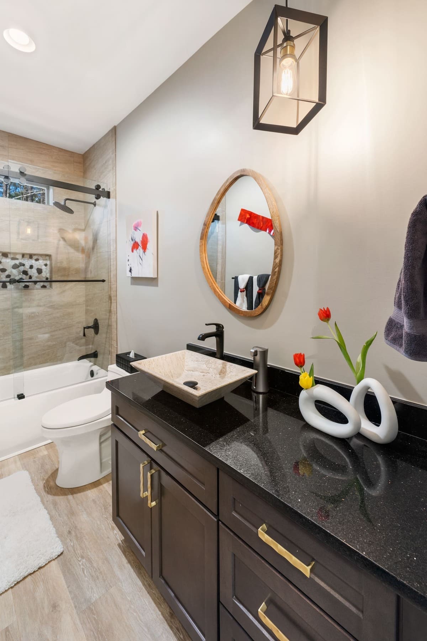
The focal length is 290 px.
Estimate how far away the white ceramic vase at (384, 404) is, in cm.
87.3
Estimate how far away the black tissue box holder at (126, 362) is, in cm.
231.4
